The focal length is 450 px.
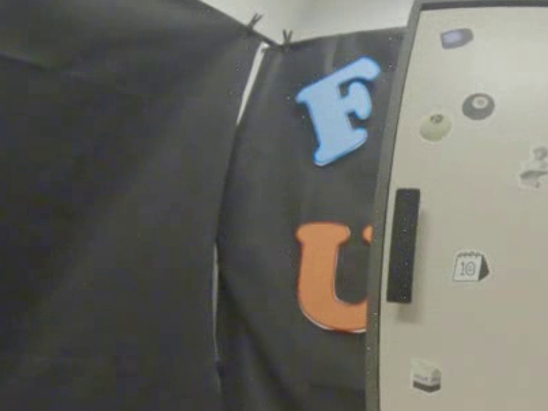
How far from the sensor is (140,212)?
3.820 feet

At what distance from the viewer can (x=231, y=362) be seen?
1.214 metres

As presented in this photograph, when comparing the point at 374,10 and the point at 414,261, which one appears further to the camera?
the point at 374,10

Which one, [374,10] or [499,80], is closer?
[499,80]

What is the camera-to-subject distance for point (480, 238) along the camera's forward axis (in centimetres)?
45.4

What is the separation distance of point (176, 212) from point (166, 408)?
0.575 meters

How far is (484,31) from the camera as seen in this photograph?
20.89 inches

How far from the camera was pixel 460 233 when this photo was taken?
0.469m

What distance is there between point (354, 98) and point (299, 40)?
43.1 centimetres

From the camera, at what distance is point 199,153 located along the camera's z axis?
4.250 ft

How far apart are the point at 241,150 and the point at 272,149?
10.9 cm

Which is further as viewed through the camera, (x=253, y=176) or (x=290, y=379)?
(x=253, y=176)

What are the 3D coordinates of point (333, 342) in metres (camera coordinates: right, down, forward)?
(0.133, 0.379, 1.053)

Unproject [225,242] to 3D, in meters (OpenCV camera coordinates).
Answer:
(-0.145, 0.114, 1.298)

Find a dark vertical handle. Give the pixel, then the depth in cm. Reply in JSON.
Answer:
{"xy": [404, 245], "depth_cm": 48.0}

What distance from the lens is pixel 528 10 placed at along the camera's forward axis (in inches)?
19.97

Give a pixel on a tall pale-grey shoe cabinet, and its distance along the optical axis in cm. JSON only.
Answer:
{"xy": [535, 271], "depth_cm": 41.2}

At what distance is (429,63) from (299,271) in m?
0.744

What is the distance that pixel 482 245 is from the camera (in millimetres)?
452
